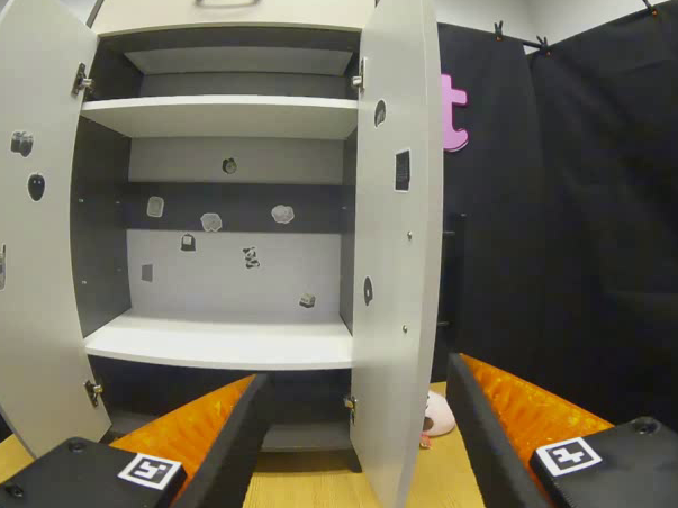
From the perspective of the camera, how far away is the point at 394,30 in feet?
0.68

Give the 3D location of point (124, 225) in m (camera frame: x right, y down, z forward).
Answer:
(-0.324, -0.041, 0.473)

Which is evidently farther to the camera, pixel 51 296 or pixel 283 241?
pixel 283 241

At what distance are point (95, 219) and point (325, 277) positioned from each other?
13.33 inches

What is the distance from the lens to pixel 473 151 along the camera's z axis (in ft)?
2.06

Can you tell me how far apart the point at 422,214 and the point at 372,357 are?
0.516ft

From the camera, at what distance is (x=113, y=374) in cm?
39.5

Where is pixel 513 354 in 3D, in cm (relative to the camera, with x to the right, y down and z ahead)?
(37.9, 26.0, 70.1)

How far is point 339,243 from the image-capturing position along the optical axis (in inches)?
20.86

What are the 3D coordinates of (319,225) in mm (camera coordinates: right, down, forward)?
(-28, -47, 523)

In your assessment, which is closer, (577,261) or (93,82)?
(93,82)

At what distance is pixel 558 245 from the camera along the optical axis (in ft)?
2.21

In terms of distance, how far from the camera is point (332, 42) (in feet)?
1.13

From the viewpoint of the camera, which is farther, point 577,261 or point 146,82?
point 577,261

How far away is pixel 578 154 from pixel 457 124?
0.28 m

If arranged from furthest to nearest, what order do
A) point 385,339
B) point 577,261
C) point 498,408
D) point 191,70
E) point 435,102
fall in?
point 577,261, point 191,70, point 385,339, point 435,102, point 498,408

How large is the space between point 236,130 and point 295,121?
90 millimetres

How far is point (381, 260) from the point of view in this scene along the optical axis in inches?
9.88

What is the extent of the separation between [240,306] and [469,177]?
1.578 feet

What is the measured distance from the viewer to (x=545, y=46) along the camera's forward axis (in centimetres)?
60.4

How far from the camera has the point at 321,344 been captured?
0.43 m

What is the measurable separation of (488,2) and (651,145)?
85.6cm

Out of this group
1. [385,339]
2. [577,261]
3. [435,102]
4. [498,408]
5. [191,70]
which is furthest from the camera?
[577,261]
